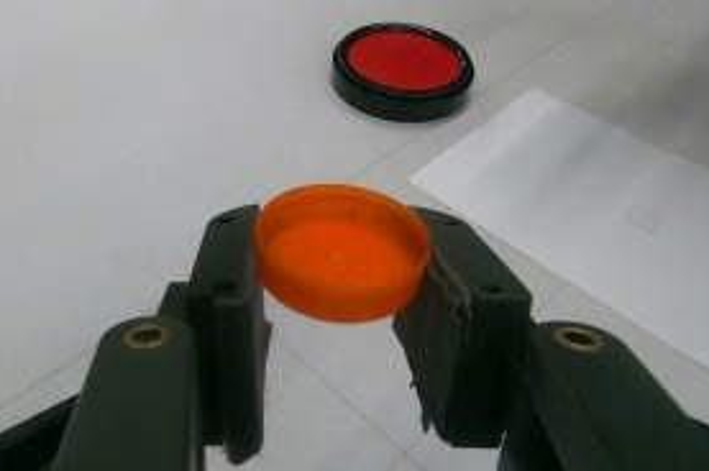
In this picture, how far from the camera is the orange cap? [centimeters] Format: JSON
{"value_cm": 10.6}
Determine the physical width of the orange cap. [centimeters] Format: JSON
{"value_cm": 3.2}
